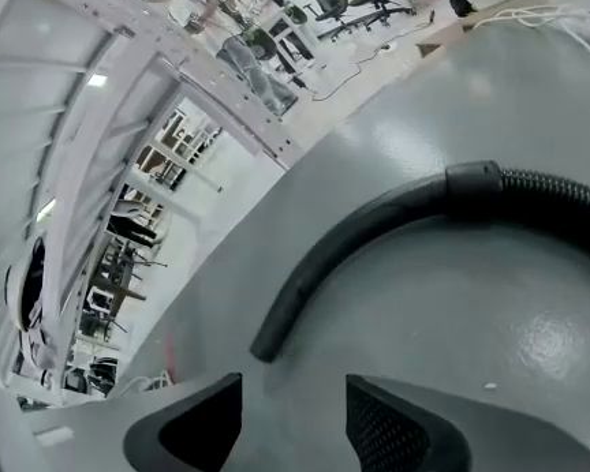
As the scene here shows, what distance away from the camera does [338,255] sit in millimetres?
207

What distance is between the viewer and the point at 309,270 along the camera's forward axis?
0.693 feet

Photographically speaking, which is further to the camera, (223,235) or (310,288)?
(223,235)

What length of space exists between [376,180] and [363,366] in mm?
217

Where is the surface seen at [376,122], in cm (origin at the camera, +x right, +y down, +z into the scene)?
(13.3, -19.4, 32.1)

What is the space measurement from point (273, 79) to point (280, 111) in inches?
11.22

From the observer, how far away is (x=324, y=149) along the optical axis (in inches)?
14.69

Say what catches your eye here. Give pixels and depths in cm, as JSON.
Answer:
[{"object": "black hose", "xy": [473, 179], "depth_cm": 14.8}]

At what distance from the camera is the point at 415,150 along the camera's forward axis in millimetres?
240

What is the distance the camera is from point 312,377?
178mm

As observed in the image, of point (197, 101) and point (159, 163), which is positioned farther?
point (159, 163)

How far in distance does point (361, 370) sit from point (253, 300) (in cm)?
18.5

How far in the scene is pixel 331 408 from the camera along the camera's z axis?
0.490 feet

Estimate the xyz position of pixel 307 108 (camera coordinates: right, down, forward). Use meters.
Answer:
(0.101, -1.015, 1.551)

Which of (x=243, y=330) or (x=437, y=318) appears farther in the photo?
(x=243, y=330)

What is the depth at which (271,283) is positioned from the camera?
11.24 inches

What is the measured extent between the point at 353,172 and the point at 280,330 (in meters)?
0.234

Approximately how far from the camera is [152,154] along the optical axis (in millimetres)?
4132
